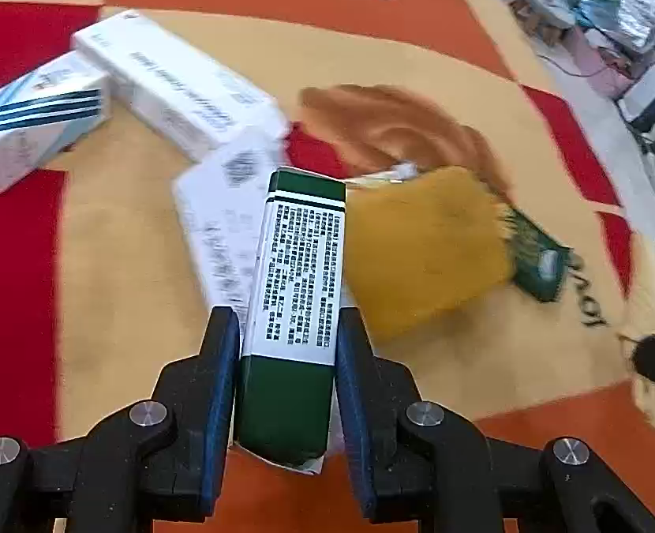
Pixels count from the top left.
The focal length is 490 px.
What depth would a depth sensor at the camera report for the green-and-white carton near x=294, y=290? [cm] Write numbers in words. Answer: Twelve centimetres
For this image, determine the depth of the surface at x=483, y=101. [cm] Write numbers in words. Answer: Thirty-four centimetres
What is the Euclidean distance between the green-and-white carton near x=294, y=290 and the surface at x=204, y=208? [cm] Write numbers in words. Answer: Nine centimetres
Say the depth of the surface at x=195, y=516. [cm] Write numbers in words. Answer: Seven centimetres
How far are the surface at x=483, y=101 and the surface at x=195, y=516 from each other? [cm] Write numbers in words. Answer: Thirty-five centimetres
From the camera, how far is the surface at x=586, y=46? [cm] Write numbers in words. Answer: One hundred sixty-five centimetres
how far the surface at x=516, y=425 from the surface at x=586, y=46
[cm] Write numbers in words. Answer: One hundred ninety-eight centimetres
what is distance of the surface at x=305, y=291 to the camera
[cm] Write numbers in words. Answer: Twelve centimetres
